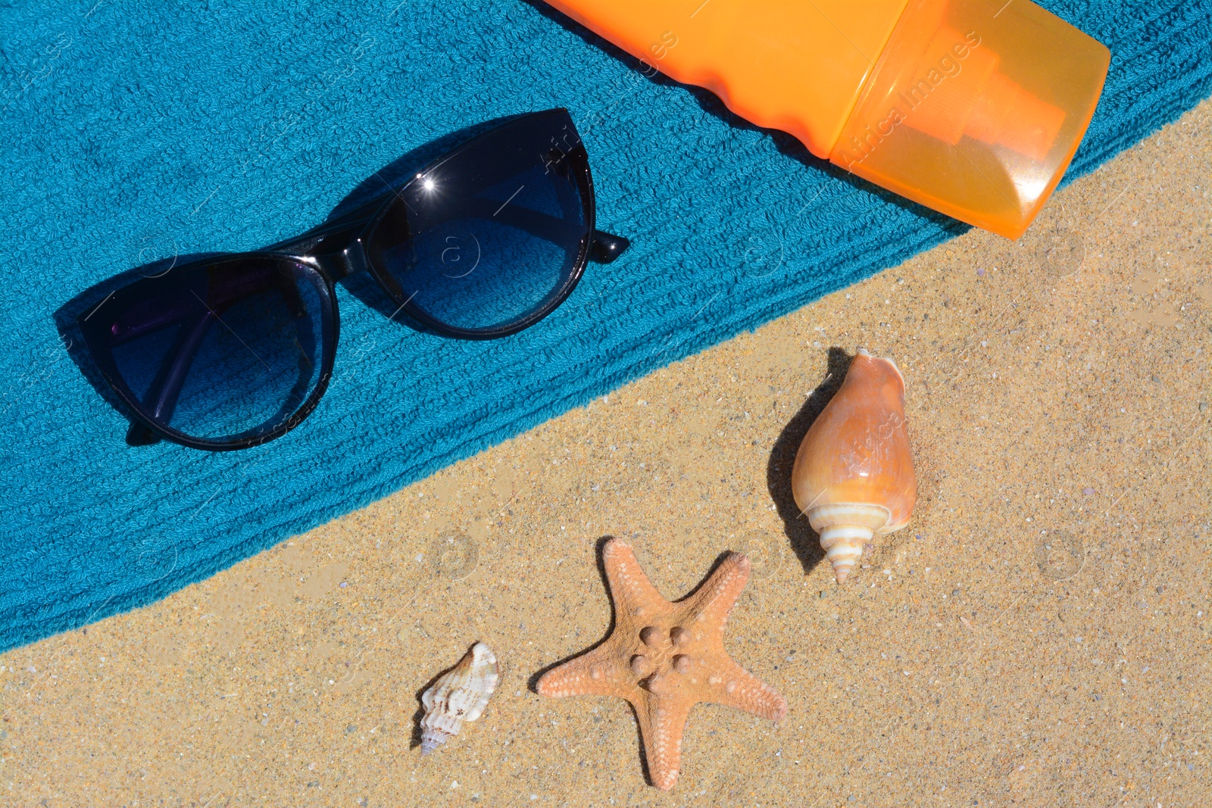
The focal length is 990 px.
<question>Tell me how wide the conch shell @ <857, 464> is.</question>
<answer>32mm</answer>
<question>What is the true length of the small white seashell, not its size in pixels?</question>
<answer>35mm</answer>
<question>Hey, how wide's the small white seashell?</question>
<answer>15mm</answer>
